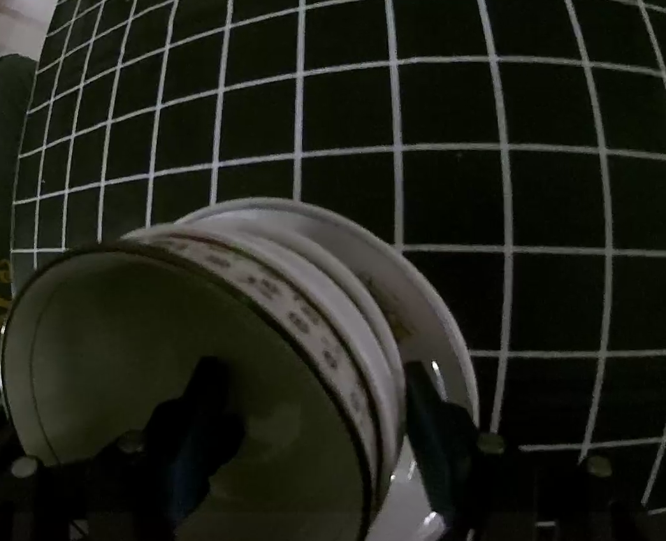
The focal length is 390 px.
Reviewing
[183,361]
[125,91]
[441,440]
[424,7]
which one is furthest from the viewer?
[125,91]

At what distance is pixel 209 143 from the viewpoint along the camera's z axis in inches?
8.65

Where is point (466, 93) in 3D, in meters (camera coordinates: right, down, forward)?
(0.067, -0.087, 0.173)

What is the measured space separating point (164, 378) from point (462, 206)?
0.148m

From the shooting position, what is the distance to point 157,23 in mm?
236

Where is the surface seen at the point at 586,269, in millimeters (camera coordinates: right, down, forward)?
(120, 0, 156)

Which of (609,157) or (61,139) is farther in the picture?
(61,139)

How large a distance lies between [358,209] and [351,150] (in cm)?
3.1

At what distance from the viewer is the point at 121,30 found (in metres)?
0.250

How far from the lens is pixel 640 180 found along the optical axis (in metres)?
0.144

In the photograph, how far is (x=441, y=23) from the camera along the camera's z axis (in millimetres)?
175

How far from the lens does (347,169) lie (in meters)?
0.193

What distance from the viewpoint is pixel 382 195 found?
0.188 metres

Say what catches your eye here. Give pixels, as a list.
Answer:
- flowered band (310, 319)

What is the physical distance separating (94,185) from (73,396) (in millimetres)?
200

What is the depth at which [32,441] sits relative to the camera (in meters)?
0.099

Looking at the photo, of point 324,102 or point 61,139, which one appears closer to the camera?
point 324,102

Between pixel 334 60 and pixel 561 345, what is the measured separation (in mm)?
187
